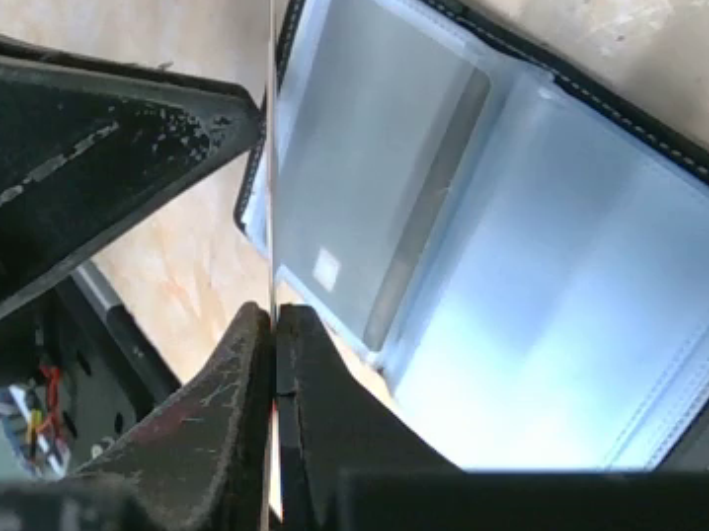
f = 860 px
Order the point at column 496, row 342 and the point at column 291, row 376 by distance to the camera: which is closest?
I'd say the point at column 291, row 376.
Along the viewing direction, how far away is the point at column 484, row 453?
Around 22 cm.
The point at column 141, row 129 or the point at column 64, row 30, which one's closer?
The point at column 141, row 129 is in front.
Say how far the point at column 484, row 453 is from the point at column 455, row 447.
Looks like 1 cm.
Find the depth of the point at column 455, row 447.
22 cm or so.
